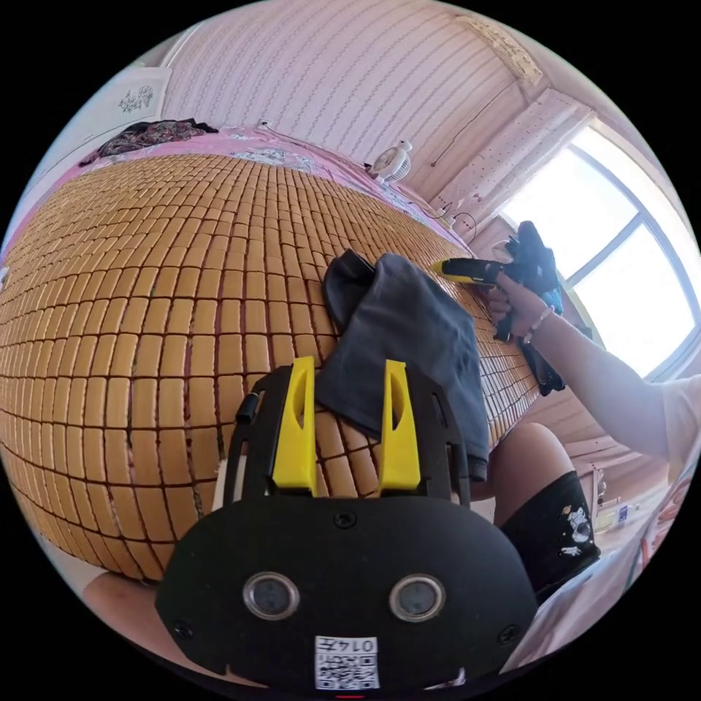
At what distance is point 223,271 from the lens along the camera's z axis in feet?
0.742

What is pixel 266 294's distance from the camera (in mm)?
245

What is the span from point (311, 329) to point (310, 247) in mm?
194

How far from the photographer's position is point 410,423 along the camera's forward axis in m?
0.081

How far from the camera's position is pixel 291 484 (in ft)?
0.195

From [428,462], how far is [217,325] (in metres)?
0.229

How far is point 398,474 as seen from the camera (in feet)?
0.207

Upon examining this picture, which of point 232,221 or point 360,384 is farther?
point 232,221

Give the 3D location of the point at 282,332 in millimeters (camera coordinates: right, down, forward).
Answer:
(-84, -29, 231)

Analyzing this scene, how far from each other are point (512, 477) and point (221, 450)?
1.846 ft

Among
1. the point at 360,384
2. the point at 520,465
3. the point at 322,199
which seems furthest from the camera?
the point at 322,199

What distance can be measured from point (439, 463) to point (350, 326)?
212 millimetres

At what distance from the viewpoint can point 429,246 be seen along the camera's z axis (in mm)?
754

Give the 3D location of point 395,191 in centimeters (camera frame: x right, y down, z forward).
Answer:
(29.8, -118.7, 117.6)

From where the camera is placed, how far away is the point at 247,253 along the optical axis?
26.3cm

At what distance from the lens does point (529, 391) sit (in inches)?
23.15

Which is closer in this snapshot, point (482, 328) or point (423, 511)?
point (423, 511)

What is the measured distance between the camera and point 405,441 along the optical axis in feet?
0.242

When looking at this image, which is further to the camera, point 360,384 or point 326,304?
point 326,304

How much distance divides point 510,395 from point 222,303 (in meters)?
0.674

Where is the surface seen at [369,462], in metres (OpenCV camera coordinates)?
(0.017, 0.112, 0.203)

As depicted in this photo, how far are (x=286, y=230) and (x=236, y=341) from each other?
268 millimetres

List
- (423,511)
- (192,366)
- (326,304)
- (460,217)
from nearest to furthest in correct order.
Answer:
(423,511)
(192,366)
(326,304)
(460,217)
